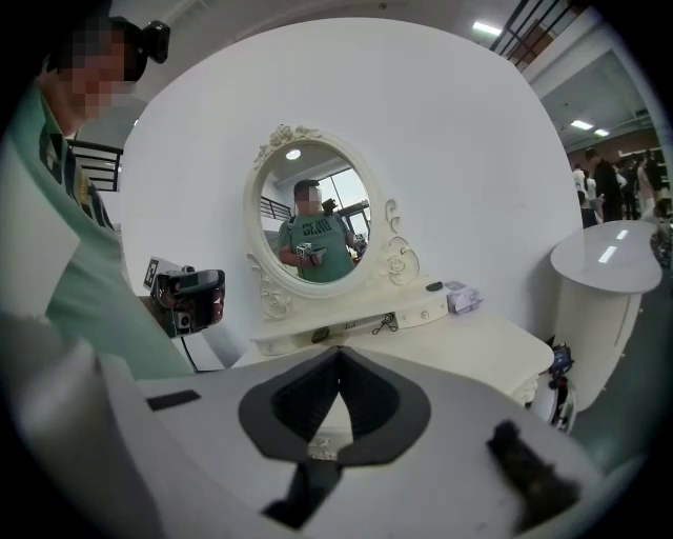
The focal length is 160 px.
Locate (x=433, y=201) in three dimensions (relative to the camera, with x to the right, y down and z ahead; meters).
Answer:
(0.342, -0.244, 0.497)

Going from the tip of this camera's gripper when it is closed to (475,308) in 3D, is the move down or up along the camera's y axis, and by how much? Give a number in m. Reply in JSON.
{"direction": "down", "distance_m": 0.075}

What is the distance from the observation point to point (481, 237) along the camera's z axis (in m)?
0.494

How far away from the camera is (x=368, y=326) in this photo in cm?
56.1

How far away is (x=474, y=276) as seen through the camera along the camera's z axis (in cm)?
52.1

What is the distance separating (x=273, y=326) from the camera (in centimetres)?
62.1

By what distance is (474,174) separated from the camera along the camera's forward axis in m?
0.455

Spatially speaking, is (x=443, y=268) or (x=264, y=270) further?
(x=264, y=270)

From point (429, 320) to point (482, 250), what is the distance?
371 millimetres

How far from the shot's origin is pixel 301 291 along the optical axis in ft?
2.033

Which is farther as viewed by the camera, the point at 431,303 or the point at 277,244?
the point at 277,244

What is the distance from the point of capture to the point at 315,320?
0.559m

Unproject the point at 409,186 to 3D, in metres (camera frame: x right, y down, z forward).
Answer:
(0.251, -0.293, 0.500)

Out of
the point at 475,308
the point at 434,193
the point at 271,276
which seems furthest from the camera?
the point at 271,276

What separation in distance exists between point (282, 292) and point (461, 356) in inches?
25.02

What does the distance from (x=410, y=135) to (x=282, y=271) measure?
2.419ft

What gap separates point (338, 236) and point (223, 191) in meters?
0.586

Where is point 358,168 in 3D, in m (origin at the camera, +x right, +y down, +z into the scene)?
(0.069, -0.358, 0.510)

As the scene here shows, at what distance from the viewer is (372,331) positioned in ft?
1.755

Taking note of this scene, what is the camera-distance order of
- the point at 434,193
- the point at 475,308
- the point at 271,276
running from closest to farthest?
the point at 475,308, the point at 434,193, the point at 271,276

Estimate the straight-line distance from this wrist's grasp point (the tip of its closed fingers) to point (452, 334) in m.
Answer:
0.438

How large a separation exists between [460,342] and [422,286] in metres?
0.232

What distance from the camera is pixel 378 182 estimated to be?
512 mm

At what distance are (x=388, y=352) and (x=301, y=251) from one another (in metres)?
0.480

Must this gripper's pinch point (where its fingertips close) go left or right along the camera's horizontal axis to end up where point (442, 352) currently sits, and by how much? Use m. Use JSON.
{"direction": "right", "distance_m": 0.266}

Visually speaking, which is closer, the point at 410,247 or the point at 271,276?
the point at 410,247

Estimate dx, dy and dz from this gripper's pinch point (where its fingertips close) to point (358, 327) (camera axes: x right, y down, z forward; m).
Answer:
(0.080, 0.167, 0.468)
